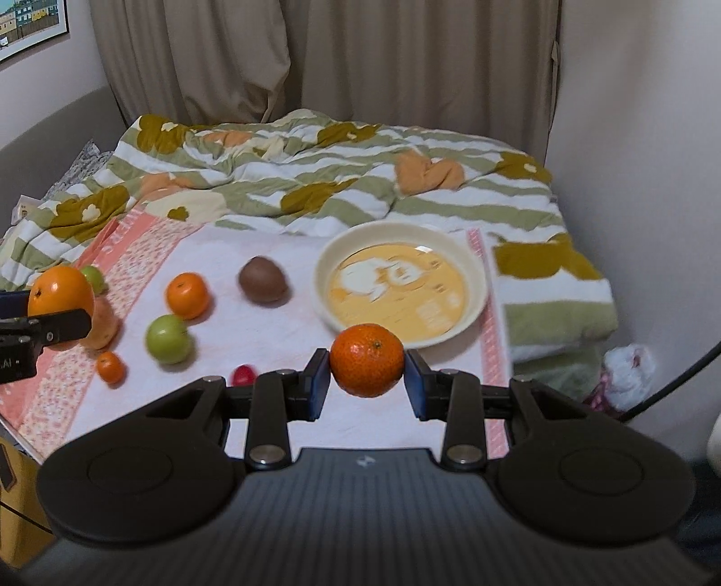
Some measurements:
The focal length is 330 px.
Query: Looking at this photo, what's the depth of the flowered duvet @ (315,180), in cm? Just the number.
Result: 97.4
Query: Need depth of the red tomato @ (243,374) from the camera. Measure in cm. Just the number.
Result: 30.0
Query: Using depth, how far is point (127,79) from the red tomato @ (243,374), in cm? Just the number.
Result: 182.4
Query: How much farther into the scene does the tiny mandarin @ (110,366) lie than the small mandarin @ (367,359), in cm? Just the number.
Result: 16.0
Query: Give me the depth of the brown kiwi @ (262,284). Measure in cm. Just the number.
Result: 37.8
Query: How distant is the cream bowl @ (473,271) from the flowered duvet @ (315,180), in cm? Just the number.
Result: 70.4
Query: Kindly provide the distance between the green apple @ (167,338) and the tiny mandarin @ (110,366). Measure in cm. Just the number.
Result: 9.3
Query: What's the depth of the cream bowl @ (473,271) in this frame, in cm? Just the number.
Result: 39.0
